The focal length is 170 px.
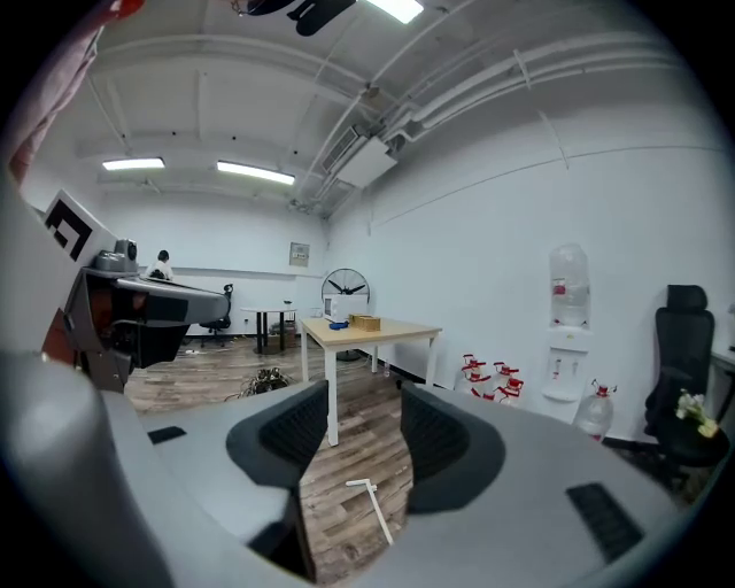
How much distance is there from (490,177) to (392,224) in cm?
131.8

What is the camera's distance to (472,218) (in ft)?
4.470

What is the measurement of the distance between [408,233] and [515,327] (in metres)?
1.516

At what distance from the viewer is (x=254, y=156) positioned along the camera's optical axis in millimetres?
1987

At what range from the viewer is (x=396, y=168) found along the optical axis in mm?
2172

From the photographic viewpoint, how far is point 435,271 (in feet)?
5.583

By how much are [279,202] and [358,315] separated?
345.1 cm

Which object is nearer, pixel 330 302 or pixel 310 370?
pixel 330 302

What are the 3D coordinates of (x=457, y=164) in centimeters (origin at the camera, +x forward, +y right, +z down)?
(142.9, 92.7, -140.1)

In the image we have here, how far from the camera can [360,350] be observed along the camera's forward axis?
9.261 feet

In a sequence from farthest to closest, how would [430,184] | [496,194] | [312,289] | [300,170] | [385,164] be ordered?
1. [312,289]
2. [300,170]
3. [385,164]
4. [430,184]
5. [496,194]

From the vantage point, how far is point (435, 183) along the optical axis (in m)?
1.668

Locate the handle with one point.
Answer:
[376, 508]

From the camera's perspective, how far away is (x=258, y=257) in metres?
3.121

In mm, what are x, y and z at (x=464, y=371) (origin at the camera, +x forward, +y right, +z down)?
(1050, 655, 502)

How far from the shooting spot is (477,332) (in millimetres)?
1339

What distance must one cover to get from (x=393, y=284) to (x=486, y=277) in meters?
1.135
